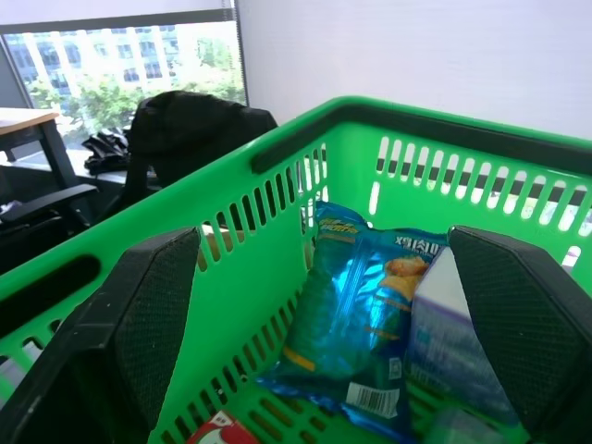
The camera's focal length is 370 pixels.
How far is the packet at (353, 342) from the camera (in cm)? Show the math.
Real size ≈ 13.9 cm
Edges: (334, 411), (384, 231)
Size in the image = sqrt((384 - 334)^2 + (411 - 231)^2) = 187 px
Distance from the camera = focal length * real size / size in the image = 370 * 13.9 / 187 = 27.5 cm
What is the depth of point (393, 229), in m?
0.293
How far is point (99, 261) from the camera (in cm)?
17.2
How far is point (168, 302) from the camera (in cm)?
8.2
